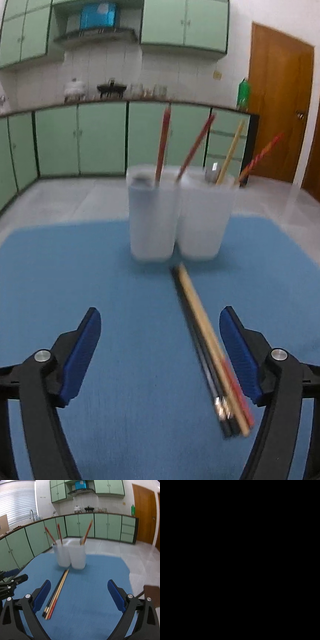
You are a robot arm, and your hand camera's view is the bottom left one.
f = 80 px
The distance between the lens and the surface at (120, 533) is one hundred sixty-seven centimetres.
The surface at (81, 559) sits thirty-two centimetres from the camera.
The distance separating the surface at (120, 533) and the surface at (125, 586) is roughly one hundred eighty-six centimetres.
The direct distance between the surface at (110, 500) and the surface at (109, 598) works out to two hundred fifty-five centimetres.
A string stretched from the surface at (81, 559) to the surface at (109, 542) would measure one hundred seventy-seven centimetres.
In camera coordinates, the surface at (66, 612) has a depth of nineteen centimetres.
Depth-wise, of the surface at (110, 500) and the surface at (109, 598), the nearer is the surface at (109, 598).
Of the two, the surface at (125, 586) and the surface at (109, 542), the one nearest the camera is the surface at (125, 586).
